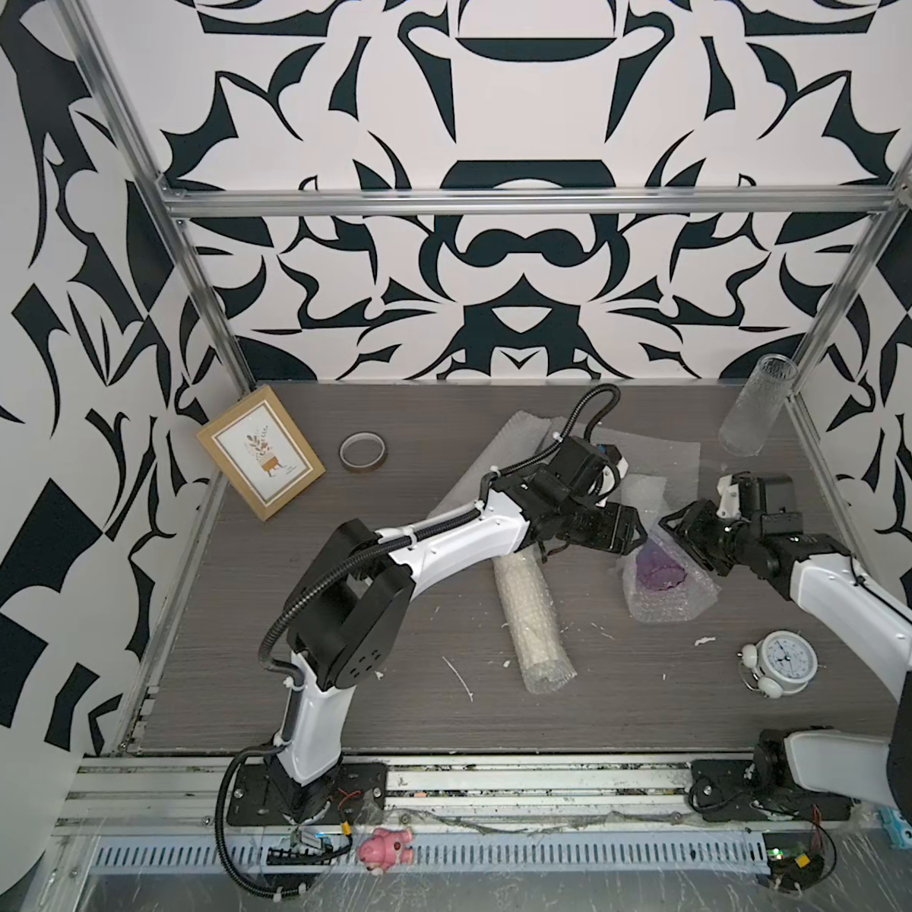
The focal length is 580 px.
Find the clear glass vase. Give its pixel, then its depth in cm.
(747, 423), 109.0 cm
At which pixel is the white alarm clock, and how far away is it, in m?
(783, 663), 0.826 m
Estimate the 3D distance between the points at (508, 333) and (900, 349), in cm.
68.2
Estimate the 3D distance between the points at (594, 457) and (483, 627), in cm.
36.8
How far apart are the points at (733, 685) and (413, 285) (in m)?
0.862
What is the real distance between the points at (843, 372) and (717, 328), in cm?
24.7
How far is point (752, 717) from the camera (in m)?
0.827
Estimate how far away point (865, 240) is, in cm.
99.7
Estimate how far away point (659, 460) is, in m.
1.102
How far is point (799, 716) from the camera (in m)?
0.821
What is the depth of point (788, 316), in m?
1.147
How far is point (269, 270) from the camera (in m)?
1.055
